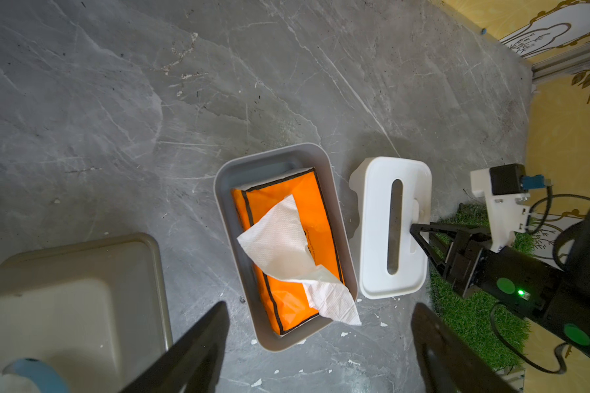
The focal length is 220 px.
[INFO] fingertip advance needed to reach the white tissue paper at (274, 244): 0.094 m
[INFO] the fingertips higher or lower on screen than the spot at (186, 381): higher
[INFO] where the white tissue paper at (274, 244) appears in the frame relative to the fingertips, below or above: above
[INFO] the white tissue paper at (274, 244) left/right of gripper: left
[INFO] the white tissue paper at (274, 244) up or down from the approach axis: down
